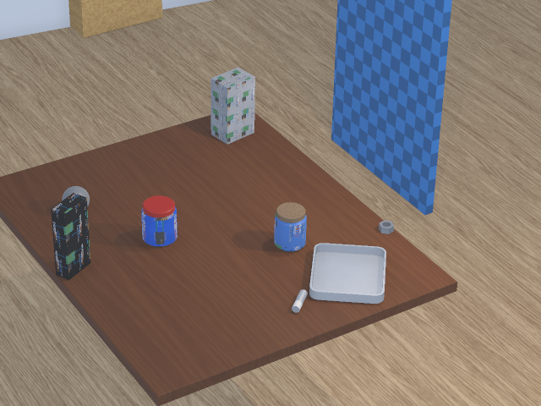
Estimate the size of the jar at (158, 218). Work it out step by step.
Physical span ≈ 12.0 cm
Edge pixels: (158, 195), (160, 246)
Apparent span = √((160 − 158)² + (246 − 195)²) = 51 px
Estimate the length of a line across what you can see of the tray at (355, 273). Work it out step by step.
Physical span ≈ 17.0 cm
Edge pixels: (311, 270), (385, 275)
Apparent span = √((385 − 311)² + (275 − 270)²) = 74 px
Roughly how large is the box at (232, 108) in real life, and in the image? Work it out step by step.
Physical span ≈ 18.9 cm
Edge pixels: (232, 69), (232, 141)
Apparent span = 141 − 69 = 72 px
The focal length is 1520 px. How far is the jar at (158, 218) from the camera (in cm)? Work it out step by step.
Depth = focal length × physical span / apparent span = 1520 × 12.0 / 51 = 357.6 cm
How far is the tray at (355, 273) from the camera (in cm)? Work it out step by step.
Depth = focal length × physical span / apparent span = 1520 × 17.0 / 74 = 349.2 cm
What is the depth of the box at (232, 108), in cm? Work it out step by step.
Depth = focal length × physical span / apparent span = 1520 × 18.9 / 72 = 399.0 cm
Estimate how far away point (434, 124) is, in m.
4.754
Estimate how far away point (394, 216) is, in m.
4.933
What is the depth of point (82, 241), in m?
3.489
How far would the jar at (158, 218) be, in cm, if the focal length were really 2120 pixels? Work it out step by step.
Depth = focal length × physical span / apparent span = 2120 × 12.0 / 51 = 498.8 cm
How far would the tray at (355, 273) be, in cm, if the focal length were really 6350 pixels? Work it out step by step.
Depth = focal length × physical span / apparent span = 6350 × 17.0 / 74 = 1458.8 cm
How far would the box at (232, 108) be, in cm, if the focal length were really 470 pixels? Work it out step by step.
Depth = focal length × physical span / apparent span = 470 × 18.9 / 72 = 123.4 cm
